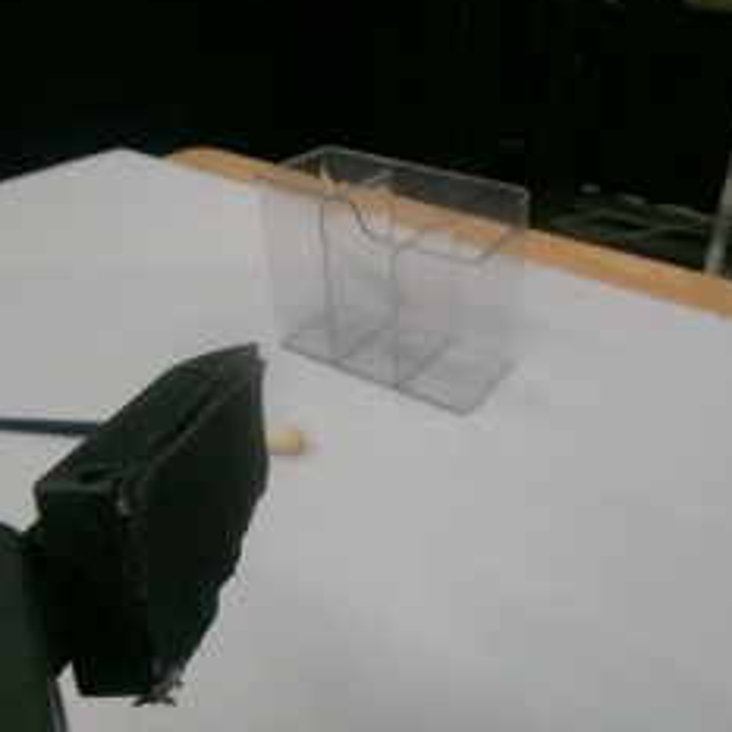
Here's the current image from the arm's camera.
Grasp planning: width of the holder in m? Leave out the unit. 0.134
Need depth of the brush from the camera. [m] Leave out the unit. 0.326
